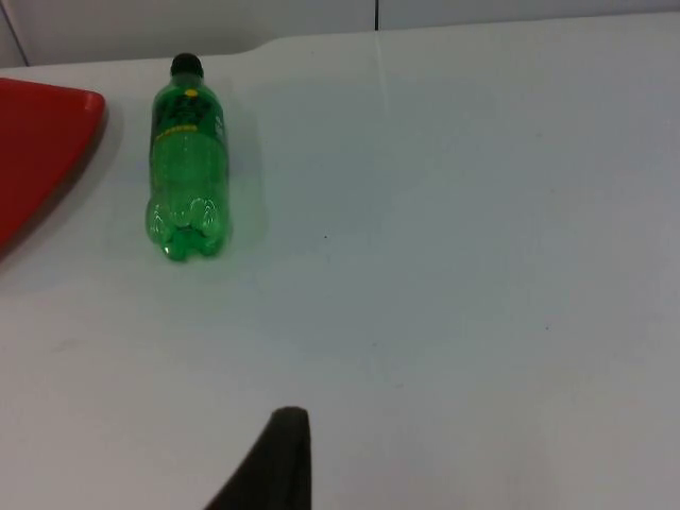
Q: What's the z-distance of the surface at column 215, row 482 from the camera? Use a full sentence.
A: The camera's distance to the surface at column 215, row 482 comes out to 39.8cm.
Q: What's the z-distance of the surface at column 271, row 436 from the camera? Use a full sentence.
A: The camera's distance to the surface at column 271, row 436 comes out to 10.2cm.
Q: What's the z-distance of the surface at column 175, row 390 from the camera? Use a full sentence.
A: The camera's distance to the surface at column 175, row 390 comes out to 44.0cm.
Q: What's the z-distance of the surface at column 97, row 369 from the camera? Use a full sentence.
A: The camera's distance to the surface at column 97, row 369 comes out to 45.5cm.
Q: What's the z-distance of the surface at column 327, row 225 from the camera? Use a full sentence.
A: The camera's distance to the surface at column 327, row 225 comes out to 53.5cm.
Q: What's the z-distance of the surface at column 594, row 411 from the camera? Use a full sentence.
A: The camera's distance to the surface at column 594, row 411 comes out to 41.8cm.
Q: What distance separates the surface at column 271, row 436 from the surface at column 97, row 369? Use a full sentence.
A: The surface at column 97, row 369 lies at a distance from the surface at column 271, row 436 of about 38.8cm.
